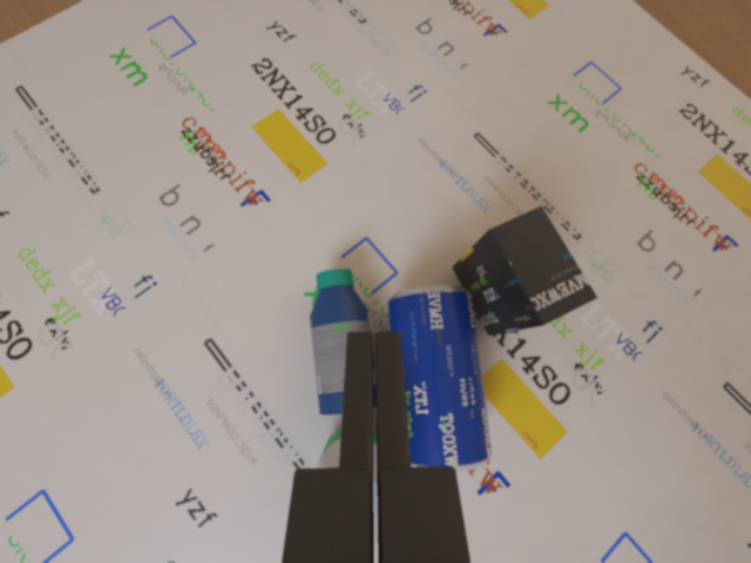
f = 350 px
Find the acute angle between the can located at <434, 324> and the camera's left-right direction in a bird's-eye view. 86°.
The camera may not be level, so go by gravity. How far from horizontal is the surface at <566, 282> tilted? 0°.
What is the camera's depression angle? 77°.
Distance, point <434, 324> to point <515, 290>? 57 mm.
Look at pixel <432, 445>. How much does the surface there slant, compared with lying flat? 24°.
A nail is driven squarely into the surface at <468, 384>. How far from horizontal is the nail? 62°.
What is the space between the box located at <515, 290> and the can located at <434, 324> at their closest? 10 mm.
